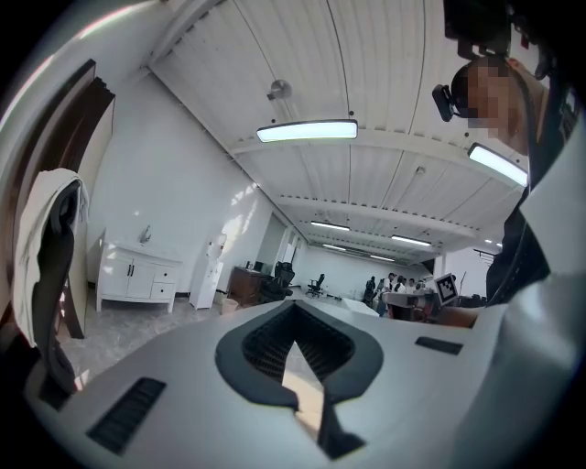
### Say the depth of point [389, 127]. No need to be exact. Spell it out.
one hundred twenty centimetres

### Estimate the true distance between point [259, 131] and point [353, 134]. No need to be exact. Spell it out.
one hundred ten centimetres

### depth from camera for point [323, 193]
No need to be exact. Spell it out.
three hundred twelve centimetres

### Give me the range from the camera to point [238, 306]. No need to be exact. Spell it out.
two hundred sixty-two centimetres

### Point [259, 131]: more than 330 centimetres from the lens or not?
no

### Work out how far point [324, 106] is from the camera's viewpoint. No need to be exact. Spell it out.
one hundred twenty-six centimetres

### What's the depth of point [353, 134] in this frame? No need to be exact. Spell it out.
one hundred fourteen centimetres

